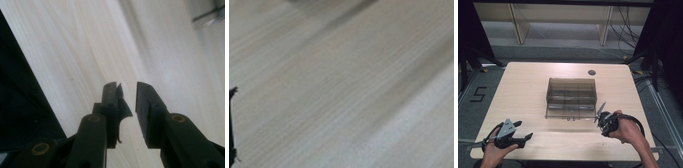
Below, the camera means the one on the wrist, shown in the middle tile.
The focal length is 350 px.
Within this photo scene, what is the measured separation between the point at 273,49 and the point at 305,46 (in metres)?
0.021

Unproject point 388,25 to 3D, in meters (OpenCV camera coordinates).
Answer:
(0.031, -0.039, 0.234)

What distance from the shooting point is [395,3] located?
0.248m

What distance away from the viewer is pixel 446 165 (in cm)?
17.2

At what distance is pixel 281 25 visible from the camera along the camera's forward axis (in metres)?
0.234

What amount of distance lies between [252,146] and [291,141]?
0.065 ft

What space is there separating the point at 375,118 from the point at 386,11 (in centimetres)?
8.7

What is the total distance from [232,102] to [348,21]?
0.305 feet

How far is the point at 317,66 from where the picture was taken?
0.693 feet

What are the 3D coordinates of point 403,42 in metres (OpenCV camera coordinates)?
(0.039, -0.026, 0.224)

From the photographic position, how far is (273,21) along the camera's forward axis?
0.236 m

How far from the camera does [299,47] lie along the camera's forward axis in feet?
0.726

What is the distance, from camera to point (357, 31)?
0.755 ft

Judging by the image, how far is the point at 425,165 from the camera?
0.172 meters

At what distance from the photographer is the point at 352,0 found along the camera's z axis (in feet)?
0.818

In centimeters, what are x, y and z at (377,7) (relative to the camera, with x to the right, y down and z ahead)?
(2.4, -5.4, 24.5)

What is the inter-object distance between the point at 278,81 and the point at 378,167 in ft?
0.251
